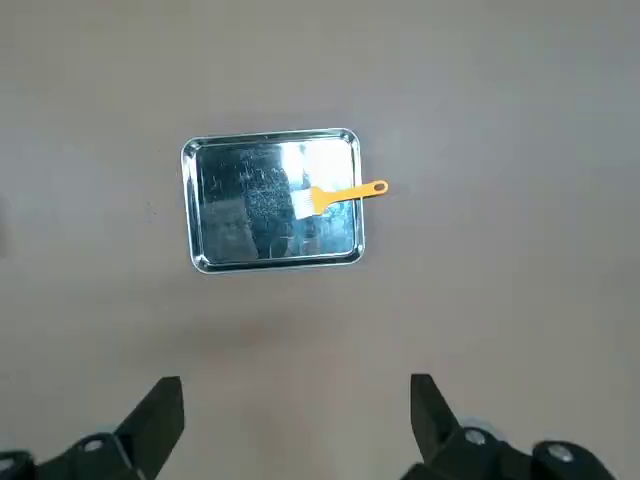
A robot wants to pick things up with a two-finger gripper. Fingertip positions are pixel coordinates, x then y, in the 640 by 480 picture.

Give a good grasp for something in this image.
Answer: [[356, 179], [361, 204]]

